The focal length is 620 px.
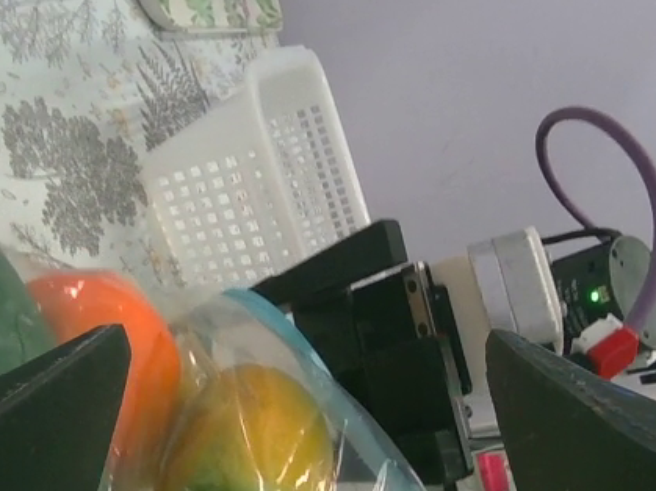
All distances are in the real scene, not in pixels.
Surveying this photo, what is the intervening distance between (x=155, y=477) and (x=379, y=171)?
832 mm

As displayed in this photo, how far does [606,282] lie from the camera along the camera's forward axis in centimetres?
27.3

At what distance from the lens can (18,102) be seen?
313mm

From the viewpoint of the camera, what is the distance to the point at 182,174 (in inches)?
15.50

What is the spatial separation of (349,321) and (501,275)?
8.6 cm

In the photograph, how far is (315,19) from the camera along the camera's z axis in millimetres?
938

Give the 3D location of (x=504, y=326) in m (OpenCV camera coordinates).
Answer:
(0.068, 0.031, 0.237)

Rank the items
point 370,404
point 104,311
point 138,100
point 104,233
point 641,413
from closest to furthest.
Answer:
1. point 641,413
2. point 104,311
3. point 370,404
4. point 104,233
5. point 138,100

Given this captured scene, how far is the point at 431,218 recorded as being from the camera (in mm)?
991

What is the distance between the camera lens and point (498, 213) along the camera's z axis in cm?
97.2

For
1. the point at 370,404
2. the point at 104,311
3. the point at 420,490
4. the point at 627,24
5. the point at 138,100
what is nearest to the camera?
the point at 104,311

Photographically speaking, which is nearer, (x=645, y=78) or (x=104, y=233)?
(x=104, y=233)

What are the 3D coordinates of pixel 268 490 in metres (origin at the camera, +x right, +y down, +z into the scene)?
(-0.017, 0.072, 0.177)

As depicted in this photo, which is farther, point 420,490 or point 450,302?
point 450,302

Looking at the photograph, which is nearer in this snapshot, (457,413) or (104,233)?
(457,413)

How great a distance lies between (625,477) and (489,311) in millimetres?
160

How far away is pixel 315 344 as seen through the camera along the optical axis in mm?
318

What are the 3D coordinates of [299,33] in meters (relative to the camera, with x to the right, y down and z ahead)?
(-0.044, -0.324, 0.946)

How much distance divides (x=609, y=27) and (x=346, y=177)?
0.514 meters

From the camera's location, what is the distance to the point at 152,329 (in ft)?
0.670

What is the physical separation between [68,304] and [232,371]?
60mm

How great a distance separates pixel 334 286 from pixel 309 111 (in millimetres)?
339

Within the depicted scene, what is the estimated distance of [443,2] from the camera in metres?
0.904
